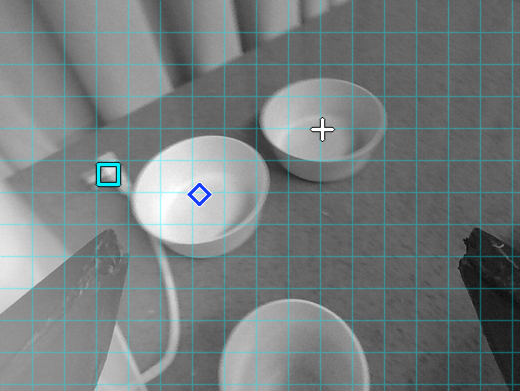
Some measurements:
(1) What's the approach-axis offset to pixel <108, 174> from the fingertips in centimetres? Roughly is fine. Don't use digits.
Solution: Twenty-seven centimetres
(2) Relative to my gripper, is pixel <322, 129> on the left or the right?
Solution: Right
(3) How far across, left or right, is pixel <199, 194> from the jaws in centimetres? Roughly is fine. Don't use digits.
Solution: Left six centimetres
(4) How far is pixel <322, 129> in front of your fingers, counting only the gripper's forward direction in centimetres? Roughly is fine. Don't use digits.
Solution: Thirty-two centimetres
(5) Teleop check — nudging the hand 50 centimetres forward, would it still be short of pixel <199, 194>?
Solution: No
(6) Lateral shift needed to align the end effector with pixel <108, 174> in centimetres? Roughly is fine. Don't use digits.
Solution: Left fifteen centimetres
